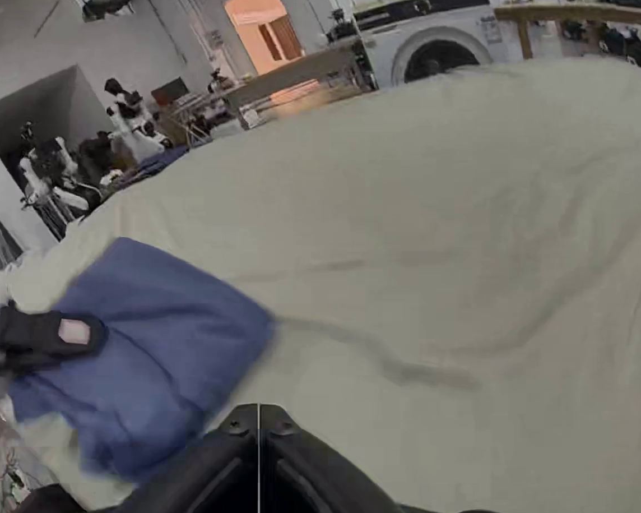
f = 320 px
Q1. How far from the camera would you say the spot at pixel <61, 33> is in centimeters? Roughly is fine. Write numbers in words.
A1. Three hundred one centimetres

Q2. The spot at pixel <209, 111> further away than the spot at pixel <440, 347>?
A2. Yes

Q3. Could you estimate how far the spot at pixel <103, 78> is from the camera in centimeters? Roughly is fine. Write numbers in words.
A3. Three hundred seventy-nine centimetres

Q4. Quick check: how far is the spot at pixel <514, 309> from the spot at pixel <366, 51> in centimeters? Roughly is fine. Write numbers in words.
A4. One hundred thirty-four centimetres

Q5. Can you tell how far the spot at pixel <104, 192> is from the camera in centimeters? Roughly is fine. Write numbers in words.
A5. Two hundred sixty-eight centimetres

